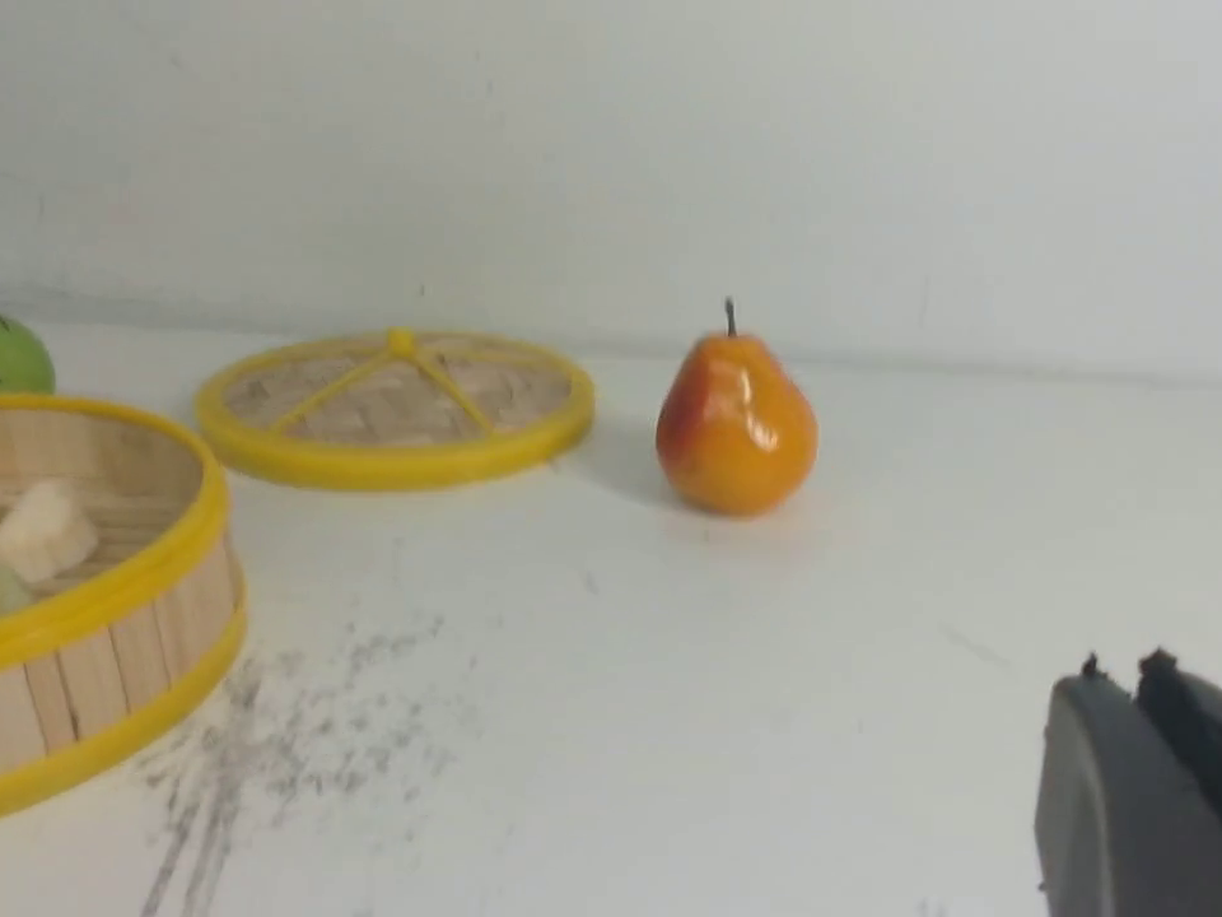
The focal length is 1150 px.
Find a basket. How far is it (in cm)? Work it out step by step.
Location: (407, 409)
Edge pixels: (196, 409), (593, 409)
Apparent size = 593 - 196 = 397 px
Actual size ≈ 20.6 cm
Depth = focal length × actual size / apparent size = 1150 × 20.6 / 397 = 59.7 cm
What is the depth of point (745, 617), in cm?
47.4
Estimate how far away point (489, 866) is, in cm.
34.5
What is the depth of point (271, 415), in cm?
59.1
